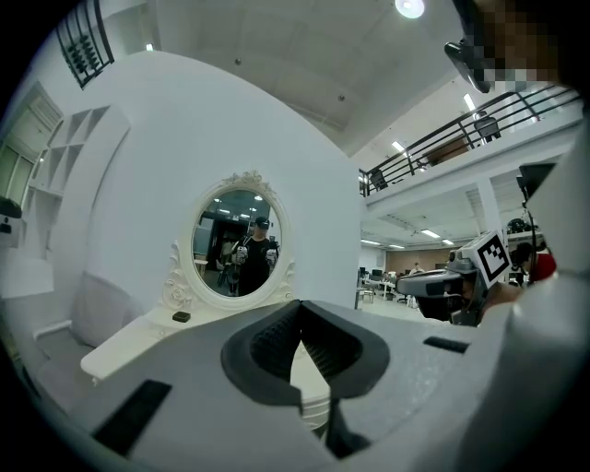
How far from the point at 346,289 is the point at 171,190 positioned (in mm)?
1200

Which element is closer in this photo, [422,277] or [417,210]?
[422,277]

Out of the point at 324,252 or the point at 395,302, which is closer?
the point at 324,252

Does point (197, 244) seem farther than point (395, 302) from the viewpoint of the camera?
No

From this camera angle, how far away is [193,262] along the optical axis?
557 millimetres

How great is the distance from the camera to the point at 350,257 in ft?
3.116

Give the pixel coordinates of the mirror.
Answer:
[239,244]

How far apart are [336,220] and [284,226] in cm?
38.7

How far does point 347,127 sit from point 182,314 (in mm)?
6433

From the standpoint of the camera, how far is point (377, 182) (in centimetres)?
324.4

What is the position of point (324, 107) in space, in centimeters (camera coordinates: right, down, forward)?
(96.2, -437.5, 379.7)

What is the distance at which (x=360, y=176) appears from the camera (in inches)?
142.88

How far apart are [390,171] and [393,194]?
3.409 ft

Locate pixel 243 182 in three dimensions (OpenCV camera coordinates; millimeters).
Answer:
(-277, -266, 672)

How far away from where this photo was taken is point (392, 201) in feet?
8.458

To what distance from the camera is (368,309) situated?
4.067 meters

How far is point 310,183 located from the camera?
0.885 meters

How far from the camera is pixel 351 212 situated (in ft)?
3.329
